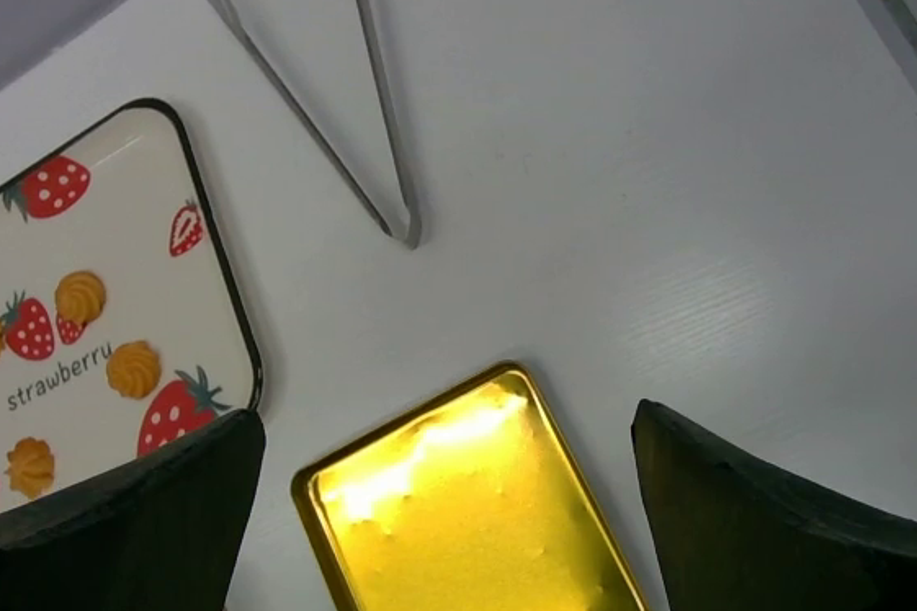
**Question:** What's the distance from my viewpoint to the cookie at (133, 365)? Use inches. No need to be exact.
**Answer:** 18 in.

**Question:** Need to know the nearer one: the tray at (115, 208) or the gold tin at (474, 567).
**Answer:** The gold tin.

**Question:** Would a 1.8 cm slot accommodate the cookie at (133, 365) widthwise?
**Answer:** No.

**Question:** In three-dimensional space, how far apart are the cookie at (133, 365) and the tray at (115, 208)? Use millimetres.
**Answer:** 122 mm.

